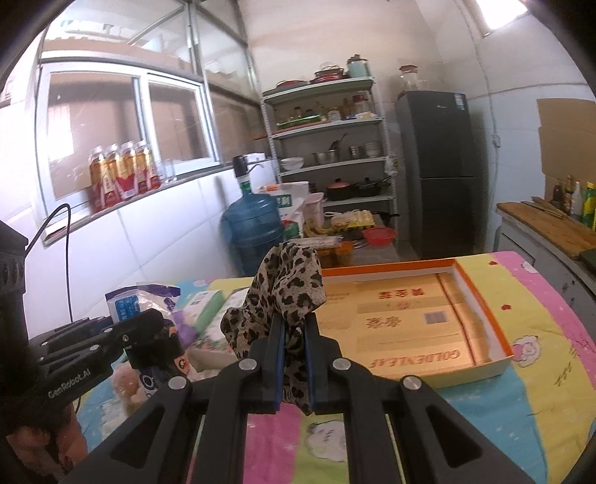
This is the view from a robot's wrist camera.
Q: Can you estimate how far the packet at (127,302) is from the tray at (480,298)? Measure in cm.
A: 40.4 cm
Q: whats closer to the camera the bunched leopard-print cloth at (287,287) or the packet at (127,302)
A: The bunched leopard-print cloth
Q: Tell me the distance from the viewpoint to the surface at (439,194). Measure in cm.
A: 152.7 cm
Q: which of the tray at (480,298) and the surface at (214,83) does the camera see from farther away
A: The surface at (214,83)
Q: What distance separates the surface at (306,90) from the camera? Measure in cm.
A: 155.7 cm
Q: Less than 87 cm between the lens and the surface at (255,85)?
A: No
